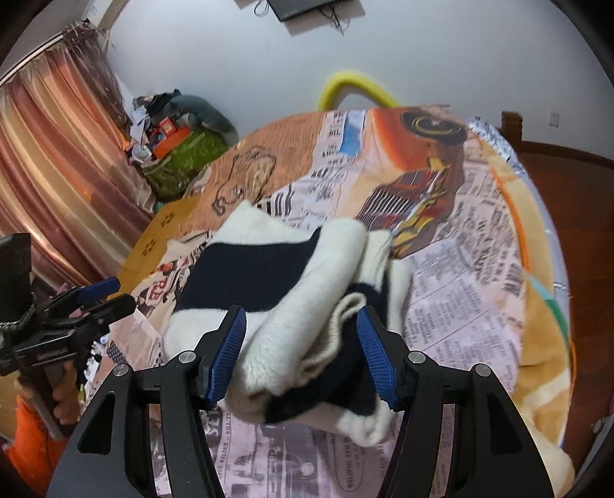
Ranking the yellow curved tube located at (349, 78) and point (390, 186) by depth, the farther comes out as the yellow curved tube located at (349, 78).
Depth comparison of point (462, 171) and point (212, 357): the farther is point (462, 171).
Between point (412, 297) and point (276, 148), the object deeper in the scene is point (276, 148).
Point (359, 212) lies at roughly 27.9 centimetres from the camera.
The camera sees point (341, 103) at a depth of 114.2 centimetres.
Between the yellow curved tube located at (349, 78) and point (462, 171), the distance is 106.4 centimetres.
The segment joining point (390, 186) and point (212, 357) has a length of 32.0 centimetres.
